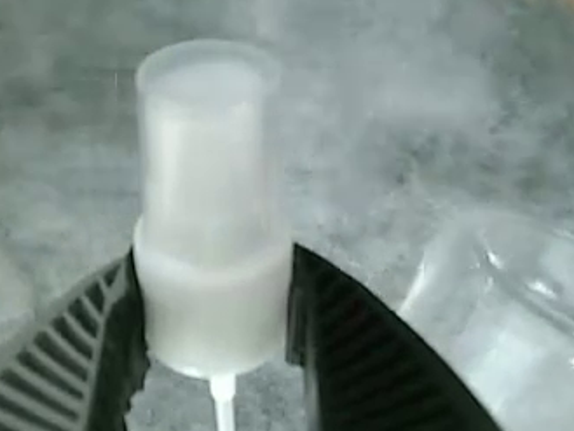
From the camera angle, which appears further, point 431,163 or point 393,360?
point 431,163

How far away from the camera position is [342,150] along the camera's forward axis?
142 millimetres

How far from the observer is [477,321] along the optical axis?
0.528ft

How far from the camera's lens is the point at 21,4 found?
0.121m

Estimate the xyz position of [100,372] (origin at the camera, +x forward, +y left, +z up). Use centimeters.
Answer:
(10.3, 2.4, -2.1)

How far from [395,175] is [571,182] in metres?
0.034

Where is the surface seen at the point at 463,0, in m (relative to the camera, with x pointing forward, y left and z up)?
(0.128, -0.028, 0.035)

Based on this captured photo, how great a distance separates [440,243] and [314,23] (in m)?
0.053

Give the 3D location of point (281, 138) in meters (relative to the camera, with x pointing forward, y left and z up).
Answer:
(0.138, 0.001, 0.013)

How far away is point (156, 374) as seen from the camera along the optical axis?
17.0 centimetres

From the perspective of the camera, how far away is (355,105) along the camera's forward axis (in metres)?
0.137

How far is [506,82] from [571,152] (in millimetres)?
21

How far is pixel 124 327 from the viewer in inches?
4.58

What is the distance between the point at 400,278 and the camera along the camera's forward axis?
16.1 cm

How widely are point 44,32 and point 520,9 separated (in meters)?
0.077

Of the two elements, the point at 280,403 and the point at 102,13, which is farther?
the point at 280,403

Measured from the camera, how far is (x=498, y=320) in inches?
6.30

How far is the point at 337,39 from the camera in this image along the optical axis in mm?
130

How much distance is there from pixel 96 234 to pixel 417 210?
0.061m
